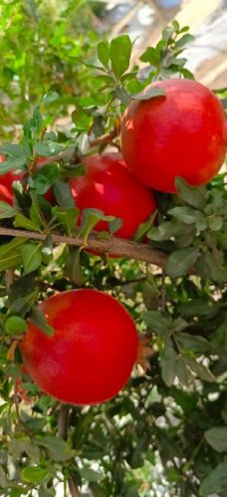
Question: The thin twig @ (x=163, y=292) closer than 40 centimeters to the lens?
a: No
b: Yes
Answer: a

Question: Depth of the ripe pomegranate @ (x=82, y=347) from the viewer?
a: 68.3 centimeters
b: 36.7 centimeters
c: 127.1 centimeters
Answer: a

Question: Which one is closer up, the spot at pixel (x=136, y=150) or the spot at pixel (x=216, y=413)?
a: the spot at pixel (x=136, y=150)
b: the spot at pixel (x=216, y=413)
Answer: a

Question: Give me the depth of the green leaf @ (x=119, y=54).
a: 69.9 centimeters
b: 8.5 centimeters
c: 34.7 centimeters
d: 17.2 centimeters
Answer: a

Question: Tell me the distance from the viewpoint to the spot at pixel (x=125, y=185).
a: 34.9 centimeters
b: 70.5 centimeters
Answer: b

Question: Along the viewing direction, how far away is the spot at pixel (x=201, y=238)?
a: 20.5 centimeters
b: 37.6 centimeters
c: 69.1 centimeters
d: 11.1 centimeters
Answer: c

